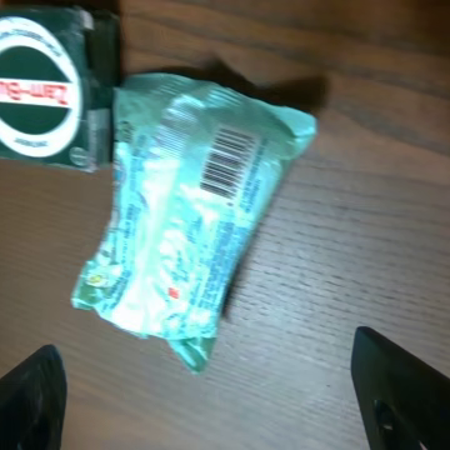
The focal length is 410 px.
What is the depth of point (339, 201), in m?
0.162
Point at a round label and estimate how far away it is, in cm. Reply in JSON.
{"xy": [23, 74], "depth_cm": 16.4}
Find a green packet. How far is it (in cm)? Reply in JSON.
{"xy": [209, 144], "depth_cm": 14.6}
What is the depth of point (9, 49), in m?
0.161
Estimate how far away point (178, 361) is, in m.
0.224
